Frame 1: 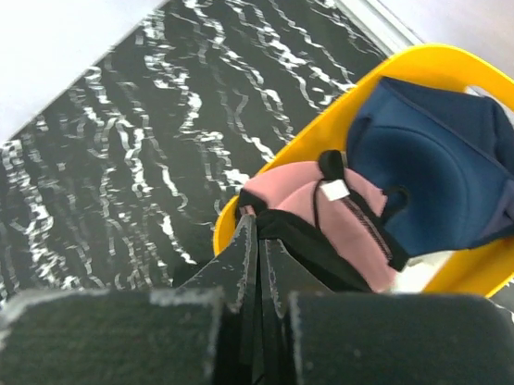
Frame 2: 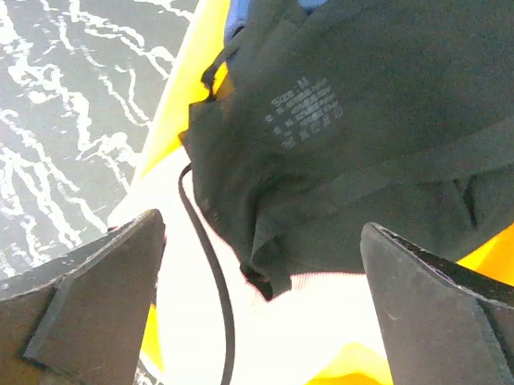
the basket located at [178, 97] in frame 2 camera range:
21 cm
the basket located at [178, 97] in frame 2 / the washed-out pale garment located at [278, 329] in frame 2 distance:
14 cm
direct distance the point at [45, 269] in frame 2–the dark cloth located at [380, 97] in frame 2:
14 cm
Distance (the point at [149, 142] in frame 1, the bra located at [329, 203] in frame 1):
36 cm
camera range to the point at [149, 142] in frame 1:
57 cm
